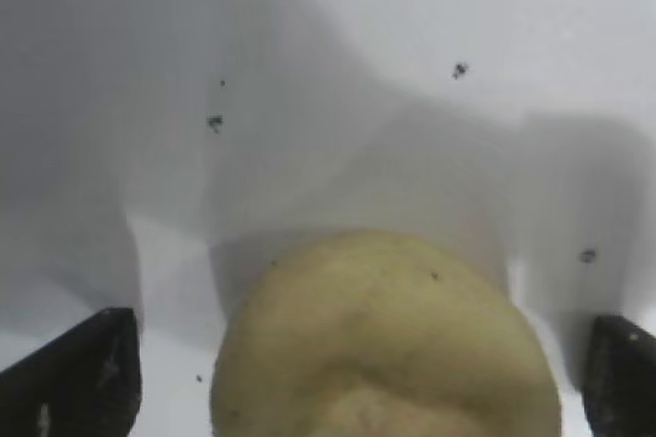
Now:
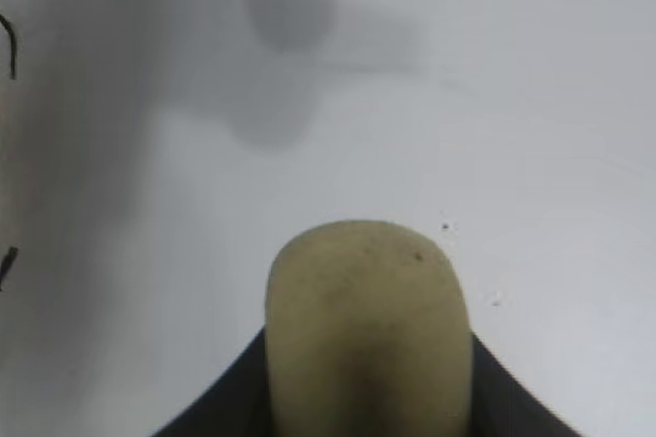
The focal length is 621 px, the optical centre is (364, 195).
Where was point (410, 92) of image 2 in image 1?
out of view
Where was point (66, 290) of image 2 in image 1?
out of view
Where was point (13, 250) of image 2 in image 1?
out of view
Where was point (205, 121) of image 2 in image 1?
out of view
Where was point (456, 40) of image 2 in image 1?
out of view
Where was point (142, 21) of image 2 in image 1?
out of view
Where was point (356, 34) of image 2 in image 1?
out of view
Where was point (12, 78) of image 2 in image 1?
out of view
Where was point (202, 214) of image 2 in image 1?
out of view
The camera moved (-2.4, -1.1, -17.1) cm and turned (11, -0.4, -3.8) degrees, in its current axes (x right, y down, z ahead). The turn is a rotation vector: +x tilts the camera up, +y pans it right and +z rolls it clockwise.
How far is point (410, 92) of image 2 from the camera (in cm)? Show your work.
Same point in image 1: out of view, so can't triangulate
Depth ~ 29.7 cm
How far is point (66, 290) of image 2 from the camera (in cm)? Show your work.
Same point in image 1: out of view, so can't triangulate
Depth ~ 32.0 cm
